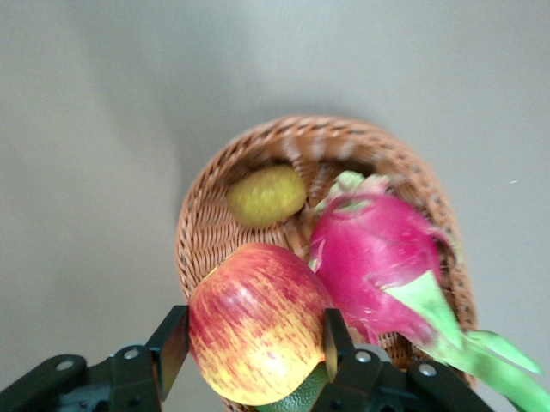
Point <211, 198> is 1.9 inches above the table.
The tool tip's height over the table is 7.5 inches.
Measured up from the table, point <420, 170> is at 2.6 inches.
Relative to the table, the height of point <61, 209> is 0.0 inches.
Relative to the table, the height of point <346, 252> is 3.8 inches.
